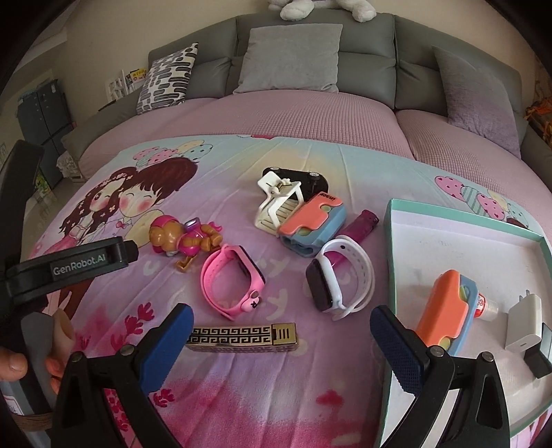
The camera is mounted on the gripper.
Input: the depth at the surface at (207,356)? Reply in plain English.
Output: Looking through the camera, the surface at (207,356) is about 13.6 centimeters away.
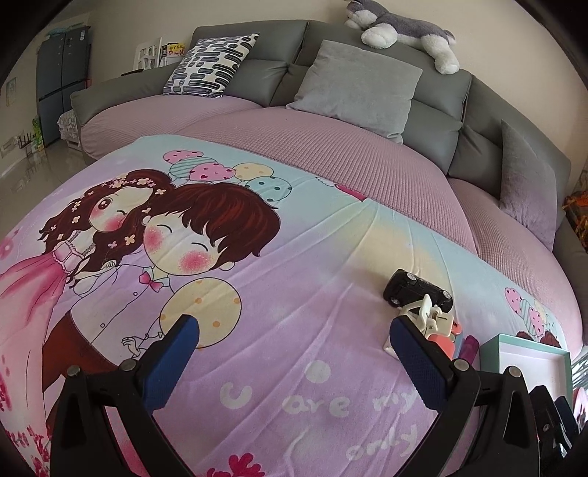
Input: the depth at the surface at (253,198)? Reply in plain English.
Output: Looking through the camera, the surface at (253,198) is about 25.6 centimeters away.
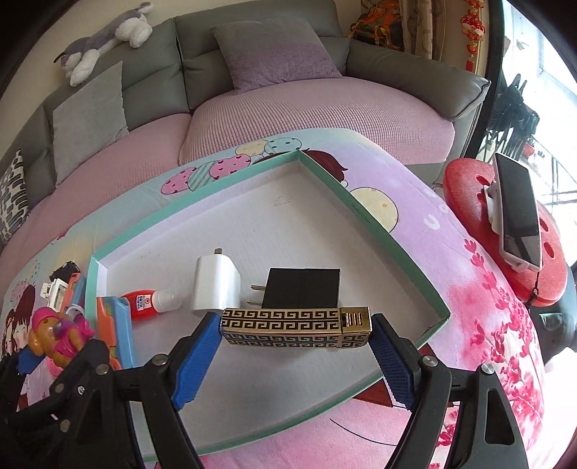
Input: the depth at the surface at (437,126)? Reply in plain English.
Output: Looking through the camera, the surface at (437,126) is about 46.8 centimeters away.
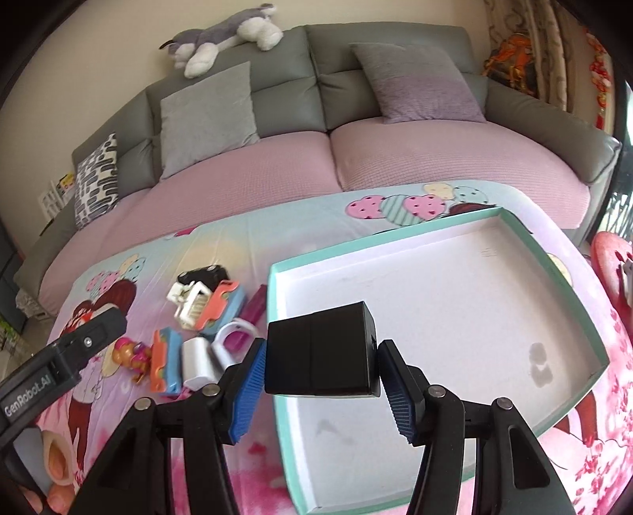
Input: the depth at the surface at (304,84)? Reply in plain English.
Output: Looking through the camera, the surface at (304,84) is about 71.1 centimeters away.
